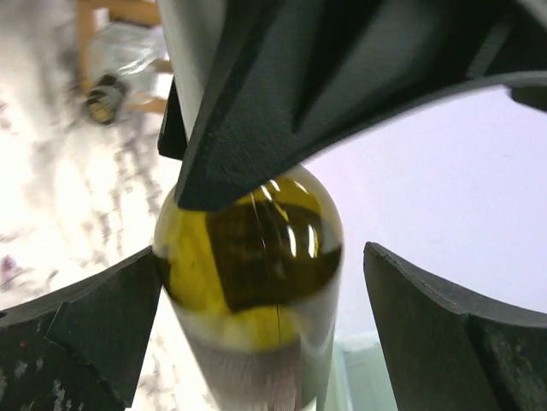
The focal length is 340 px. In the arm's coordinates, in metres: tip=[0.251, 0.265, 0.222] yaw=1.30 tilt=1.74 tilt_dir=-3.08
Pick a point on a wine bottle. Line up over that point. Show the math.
Wine bottle: at (249, 270)
Going straight down, the gripper lands: left of the picture
Offset right in the picture ≈ -0.016 m (as if seen from straight overhead; perspective puts the point's pixel right of the landing spot)
Offset up in the picture ≈ -0.032 m
Picture right, in the arm's axes = (cos(yaw), sin(yaw)) = (cos(1.30), sin(1.30)) = (0.267, 0.964)
Picture up, in the arm's axes = (-sin(yaw), cos(yaw)) = (-0.964, 0.267)
Move = offset right · picture right + offset up · picture up = -0.016 · (0.267, 0.964) + (-0.032) · (-0.964, 0.267) = (0.027, -0.024) m
Goal = tip + move = (0.251, 0.265) + (0.027, -0.024) = (0.278, 0.241) m
Distance to move = √(0.027² + (-0.024)²) = 0.036 m
Lined up already (within 0.02 m)? 0.036 ≥ 0.02, so no
